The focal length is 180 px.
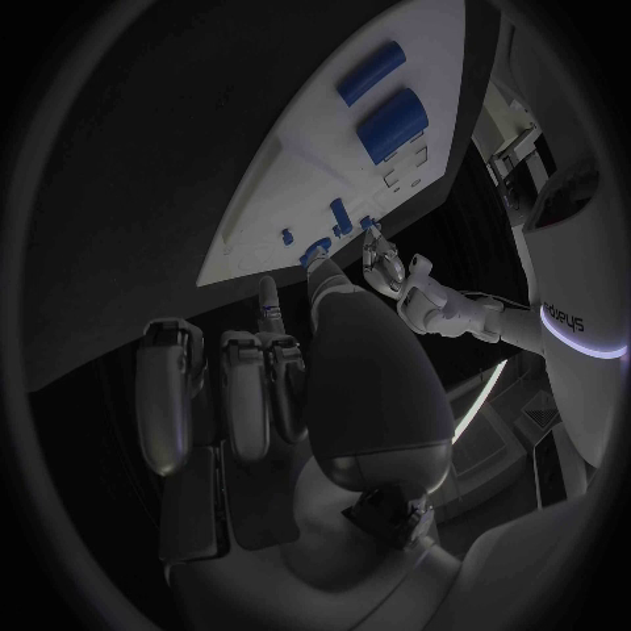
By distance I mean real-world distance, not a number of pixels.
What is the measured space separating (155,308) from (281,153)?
27.2 centimetres

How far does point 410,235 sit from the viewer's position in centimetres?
122.4

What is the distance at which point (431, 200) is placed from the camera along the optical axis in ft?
1.501

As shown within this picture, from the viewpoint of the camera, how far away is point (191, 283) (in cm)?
23.4

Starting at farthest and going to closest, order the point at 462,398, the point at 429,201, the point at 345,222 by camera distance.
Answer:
the point at 462,398 → the point at 429,201 → the point at 345,222

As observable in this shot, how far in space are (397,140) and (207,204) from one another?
17.8 centimetres

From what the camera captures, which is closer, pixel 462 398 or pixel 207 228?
pixel 207 228

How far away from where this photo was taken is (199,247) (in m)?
0.180

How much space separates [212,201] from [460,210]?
159.1 cm

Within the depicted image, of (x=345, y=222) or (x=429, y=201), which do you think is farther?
(x=429, y=201)

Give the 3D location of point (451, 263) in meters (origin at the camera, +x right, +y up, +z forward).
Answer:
(1.118, 0.326, 1.124)

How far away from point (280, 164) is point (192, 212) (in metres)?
0.090

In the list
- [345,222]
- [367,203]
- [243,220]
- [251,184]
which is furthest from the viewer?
[367,203]

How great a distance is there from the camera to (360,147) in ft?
0.500

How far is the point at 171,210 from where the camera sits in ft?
0.376

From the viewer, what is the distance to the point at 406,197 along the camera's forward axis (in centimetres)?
33.7

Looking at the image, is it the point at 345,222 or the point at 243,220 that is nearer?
the point at 243,220

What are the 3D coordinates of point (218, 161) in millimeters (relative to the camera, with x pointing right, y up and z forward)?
(-72, 96, 106)

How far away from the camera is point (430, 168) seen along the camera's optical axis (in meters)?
0.239

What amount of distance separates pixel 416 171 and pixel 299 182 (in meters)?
0.225

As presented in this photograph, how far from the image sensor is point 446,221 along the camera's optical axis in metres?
1.076

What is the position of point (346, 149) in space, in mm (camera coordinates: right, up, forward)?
(36, 135, 148)

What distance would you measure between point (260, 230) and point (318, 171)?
3.30 inches
